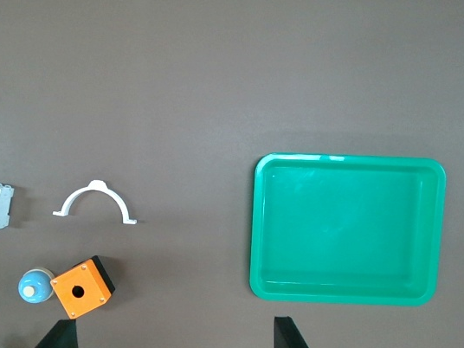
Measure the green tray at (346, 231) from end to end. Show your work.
Actual size ≈ 32.8 cm
Opposite edges: (253, 225), (440, 233)
Apparent size = sqrt((440 - 253)^2 + (233 - 225)^2) = 187 px
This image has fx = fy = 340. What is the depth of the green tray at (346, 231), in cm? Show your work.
Depth = focal length * actual size / apparent size = 340 * 32.8 / 187 = 59.6 cm
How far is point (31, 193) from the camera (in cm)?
62.6
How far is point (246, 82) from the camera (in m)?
0.599
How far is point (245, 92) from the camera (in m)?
0.601
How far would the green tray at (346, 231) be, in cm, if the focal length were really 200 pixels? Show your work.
Depth = focal length * actual size / apparent size = 200 * 32.8 / 187 = 35.1 cm
